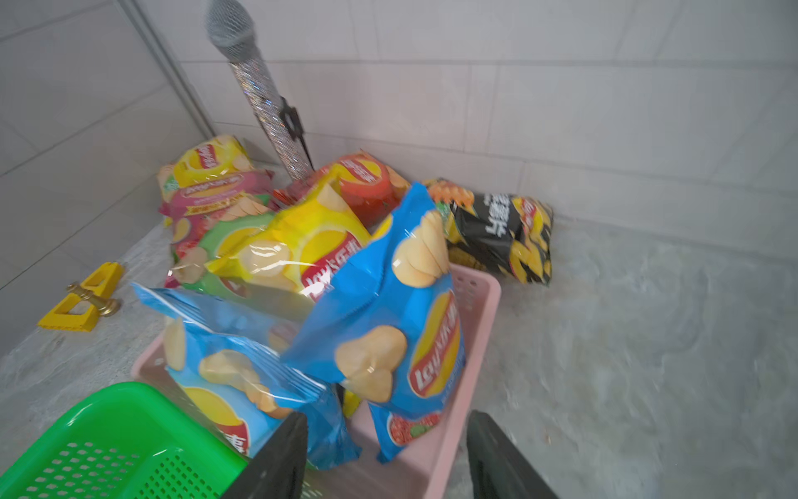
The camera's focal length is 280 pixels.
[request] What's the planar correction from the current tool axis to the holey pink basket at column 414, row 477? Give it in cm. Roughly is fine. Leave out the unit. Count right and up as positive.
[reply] 3, -22
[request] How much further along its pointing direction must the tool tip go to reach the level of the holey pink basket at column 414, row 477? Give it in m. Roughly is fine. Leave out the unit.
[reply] 0.10
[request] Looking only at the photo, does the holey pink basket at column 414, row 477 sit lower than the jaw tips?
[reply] yes
